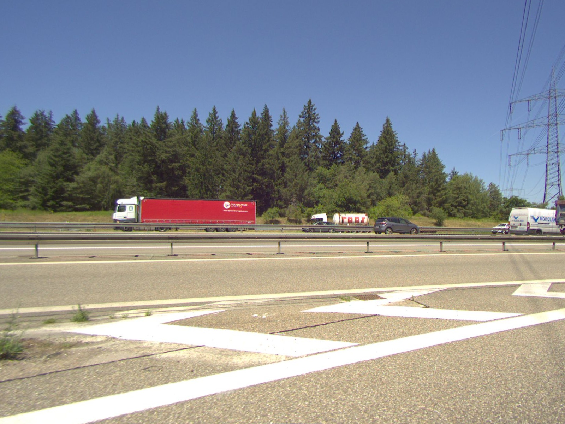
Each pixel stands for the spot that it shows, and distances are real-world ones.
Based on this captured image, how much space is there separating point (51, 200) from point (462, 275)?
3396 inches

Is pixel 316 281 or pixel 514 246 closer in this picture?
pixel 316 281

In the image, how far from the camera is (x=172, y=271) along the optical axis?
26.7 feet

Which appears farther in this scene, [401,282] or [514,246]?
[514,246]

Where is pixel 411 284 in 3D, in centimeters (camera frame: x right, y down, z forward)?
(267, 145, 708)

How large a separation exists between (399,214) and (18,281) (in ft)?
256

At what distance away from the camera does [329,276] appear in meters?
7.82

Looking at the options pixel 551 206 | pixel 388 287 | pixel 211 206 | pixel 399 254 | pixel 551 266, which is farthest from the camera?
pixel 211 206

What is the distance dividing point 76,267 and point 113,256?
2120mm

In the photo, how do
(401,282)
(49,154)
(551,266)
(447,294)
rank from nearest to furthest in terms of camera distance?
(447,294) → (401,282) → (551,266) → (49,154)

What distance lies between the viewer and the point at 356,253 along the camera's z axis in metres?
12.6

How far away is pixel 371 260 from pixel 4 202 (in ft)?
314

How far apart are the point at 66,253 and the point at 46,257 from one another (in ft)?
5.36

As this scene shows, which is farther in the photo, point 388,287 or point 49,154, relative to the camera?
point 49,154

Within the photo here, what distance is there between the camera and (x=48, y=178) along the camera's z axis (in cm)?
7869

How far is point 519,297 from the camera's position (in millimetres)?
6093

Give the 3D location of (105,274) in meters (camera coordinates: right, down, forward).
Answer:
(-3.88, 1.33, 7.76)

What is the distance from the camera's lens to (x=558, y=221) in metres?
27.4

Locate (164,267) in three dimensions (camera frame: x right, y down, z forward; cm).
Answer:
(-298, 135, 890)

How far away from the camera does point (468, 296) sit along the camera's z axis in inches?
239

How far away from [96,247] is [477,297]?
542 inches

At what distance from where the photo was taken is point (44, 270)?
8.14m

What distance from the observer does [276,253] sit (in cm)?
1256
